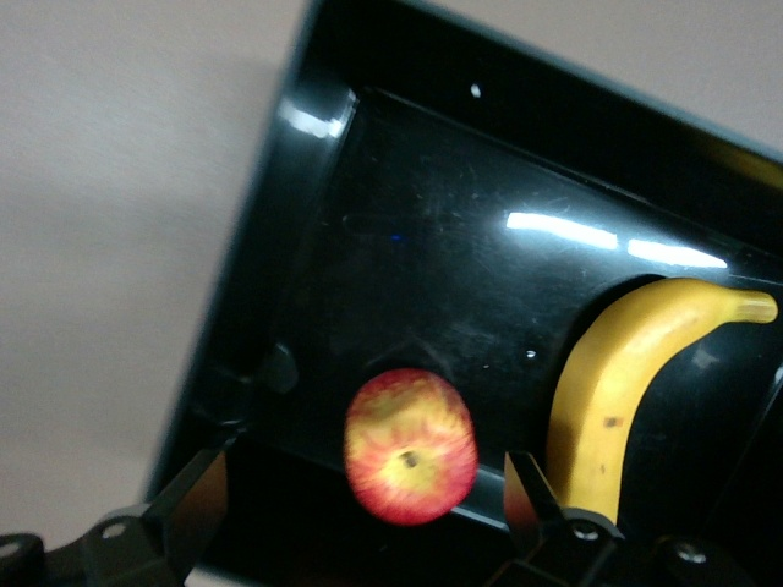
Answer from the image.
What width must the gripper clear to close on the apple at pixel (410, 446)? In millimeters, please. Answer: about 64 mm
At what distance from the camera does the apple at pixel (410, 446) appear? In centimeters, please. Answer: about 22.1 cm
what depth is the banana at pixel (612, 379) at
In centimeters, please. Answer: about 24.3 cm
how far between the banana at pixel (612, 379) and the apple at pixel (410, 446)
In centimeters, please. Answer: about 11.1 cm
